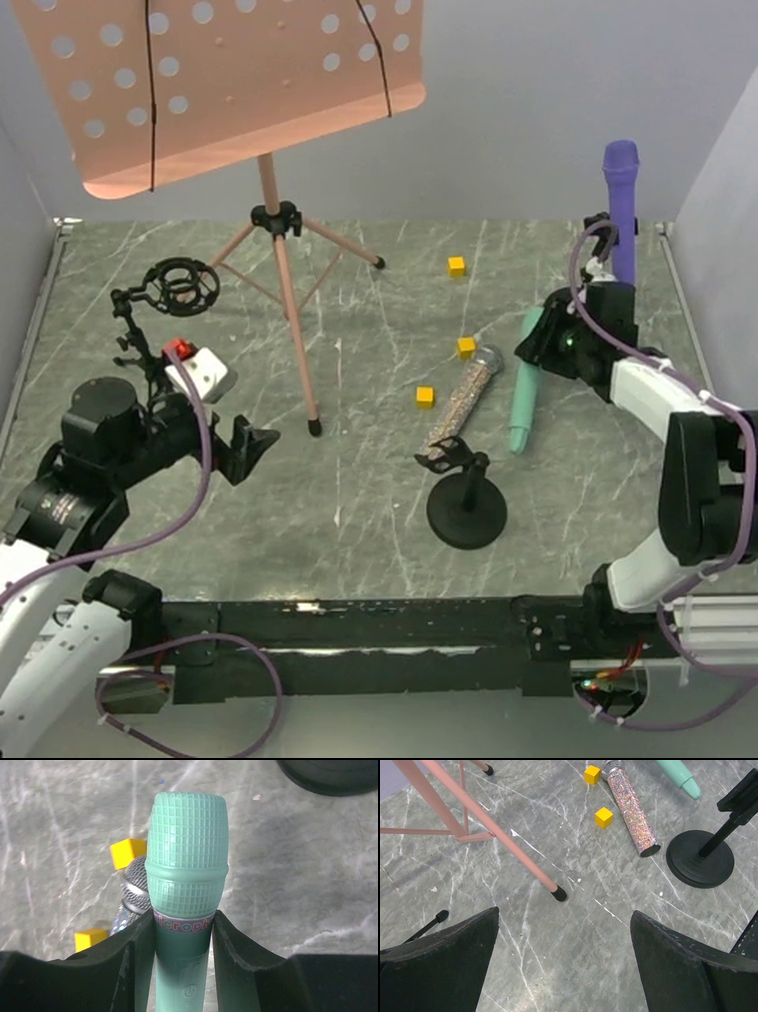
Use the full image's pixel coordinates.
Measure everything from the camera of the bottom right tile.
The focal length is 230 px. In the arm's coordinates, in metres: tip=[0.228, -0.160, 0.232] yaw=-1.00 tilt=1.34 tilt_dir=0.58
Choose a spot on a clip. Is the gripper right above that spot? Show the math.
Clip: pixel (752, 789)
Going straight down, the gripper lands at: (573, 961)
Offset right in the image ≈ 0.192 m
Offset up in the image ≈ 0.149 m
Image right, in the arm's axes = (cos(yaw), sin(yaw)) = (cos(-1.00), sin(-1.00)) = (0.540, -0.841)
Image up, in the arm's axes = (-sin(yaw), cos(yaw)) = (0.841, 0.540)
Move = offset right * image right + offset up * image up = 0.192 * (0.540, -0.841) + 0.149 * (0.841, 0.540) = (0.229, -0.081) m
Goal = tip + move = (0.228, -0.160) + (0.229, -0.081) = (0.457, -0.241) m
Distance to move = sqrt(0.229^2 + (-0.081)^2) = 0.243 m
Lined up (within 0.02 m)? 0.243 >= 0.02, so no
